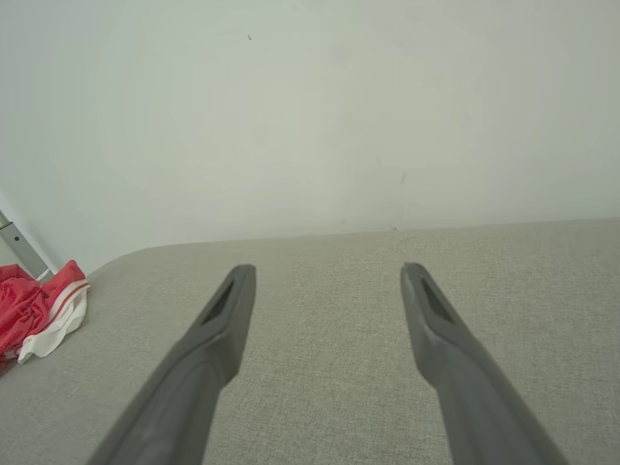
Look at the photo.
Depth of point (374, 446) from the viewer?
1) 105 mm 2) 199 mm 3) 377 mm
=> 2) 199 mm
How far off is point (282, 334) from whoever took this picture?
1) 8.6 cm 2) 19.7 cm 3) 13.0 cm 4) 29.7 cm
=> 4) 29.7 cm
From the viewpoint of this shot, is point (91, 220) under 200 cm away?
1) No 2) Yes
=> 2) Yes
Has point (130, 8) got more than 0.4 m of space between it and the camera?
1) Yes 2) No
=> 1) Yes
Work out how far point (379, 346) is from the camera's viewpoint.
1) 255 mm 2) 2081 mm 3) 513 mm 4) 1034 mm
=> 1) 255 mm
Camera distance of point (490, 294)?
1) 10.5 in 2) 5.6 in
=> 1) 10.5 in
